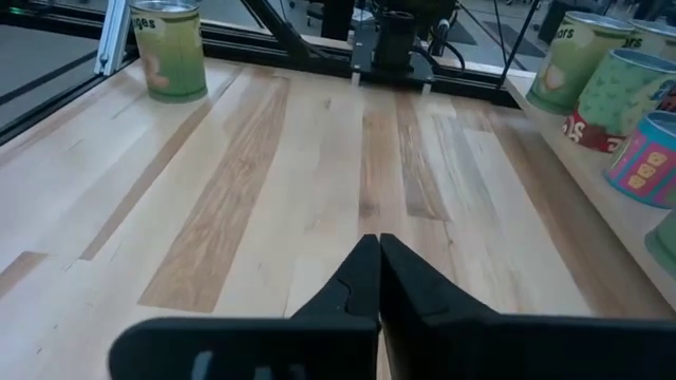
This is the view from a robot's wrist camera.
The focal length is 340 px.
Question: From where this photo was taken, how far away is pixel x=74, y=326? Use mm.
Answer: 195 millimeters

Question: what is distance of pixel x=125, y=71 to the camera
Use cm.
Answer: 45.2 centimeters

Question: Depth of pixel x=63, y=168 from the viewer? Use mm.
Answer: 295 millimeters

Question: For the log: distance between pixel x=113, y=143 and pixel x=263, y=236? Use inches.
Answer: 7.6 inches

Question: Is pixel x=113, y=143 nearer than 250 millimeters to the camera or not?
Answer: No

